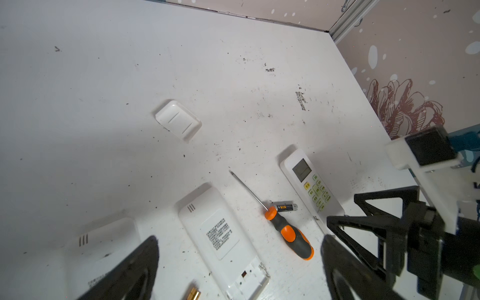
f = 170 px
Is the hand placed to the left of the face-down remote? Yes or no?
No.
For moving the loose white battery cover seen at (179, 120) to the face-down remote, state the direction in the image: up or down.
down
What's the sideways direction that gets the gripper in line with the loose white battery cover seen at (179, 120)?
left
